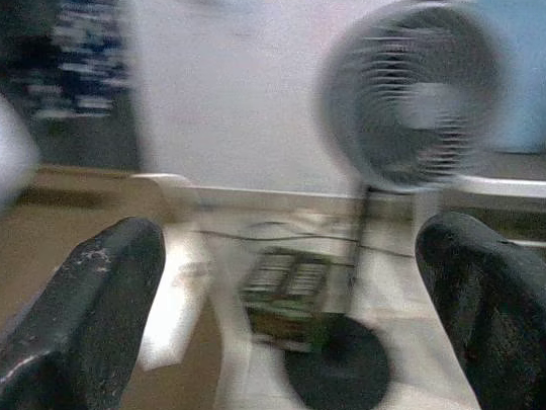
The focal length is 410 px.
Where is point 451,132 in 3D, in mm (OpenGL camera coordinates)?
(249, 101, -577)

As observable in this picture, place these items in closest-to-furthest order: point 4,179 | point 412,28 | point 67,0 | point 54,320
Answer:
point 54,320, point 4,179, point 412,28, point 67,0

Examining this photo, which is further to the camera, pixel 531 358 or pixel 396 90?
pixel 396 90

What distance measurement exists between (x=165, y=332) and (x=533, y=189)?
3.182ft

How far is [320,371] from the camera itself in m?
0.922

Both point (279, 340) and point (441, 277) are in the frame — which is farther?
point (279, 340)

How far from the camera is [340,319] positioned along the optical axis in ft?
2.888

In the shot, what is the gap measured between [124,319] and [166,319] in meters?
0.218

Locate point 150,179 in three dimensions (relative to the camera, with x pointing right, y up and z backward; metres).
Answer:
(-0.097, 0.020, -0.326)

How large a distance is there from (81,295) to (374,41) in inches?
20.96

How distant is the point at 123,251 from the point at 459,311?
67 mm

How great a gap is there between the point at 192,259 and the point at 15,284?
0.129 metres

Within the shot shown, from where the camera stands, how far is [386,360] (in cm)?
93.9

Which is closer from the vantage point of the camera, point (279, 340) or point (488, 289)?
point (488, 289)

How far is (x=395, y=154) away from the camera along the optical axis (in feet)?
1.899

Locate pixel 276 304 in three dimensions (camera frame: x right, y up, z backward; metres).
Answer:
(0.008, -0.223, -0.920)

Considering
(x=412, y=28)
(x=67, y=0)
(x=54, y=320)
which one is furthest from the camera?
(x=67, y=0)

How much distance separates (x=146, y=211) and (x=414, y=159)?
1.361ft

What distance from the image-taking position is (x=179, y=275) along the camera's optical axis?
312mm

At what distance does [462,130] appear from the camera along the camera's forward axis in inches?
22.86

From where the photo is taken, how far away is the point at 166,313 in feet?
0.927

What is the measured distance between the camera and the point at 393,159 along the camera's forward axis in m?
0.580

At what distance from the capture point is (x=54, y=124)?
924 mm
